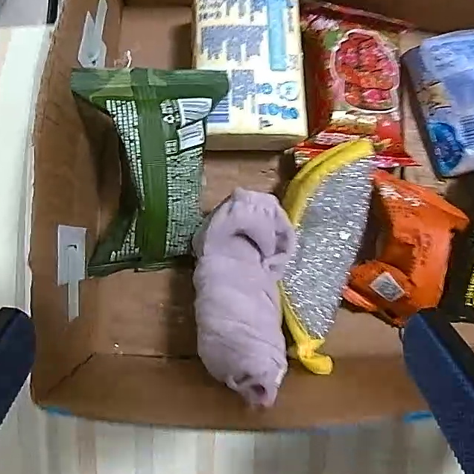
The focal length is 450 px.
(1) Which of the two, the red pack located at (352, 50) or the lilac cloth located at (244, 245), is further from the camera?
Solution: The red pack is deeper.
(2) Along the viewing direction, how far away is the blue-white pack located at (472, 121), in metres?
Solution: Around 0.281 metres.
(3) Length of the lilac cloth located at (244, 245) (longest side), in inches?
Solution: Around 4.1 inches, longest side.
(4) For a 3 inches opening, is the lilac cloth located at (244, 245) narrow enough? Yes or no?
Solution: yes
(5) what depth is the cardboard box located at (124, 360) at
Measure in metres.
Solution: Somewhere near 0.262 metres.
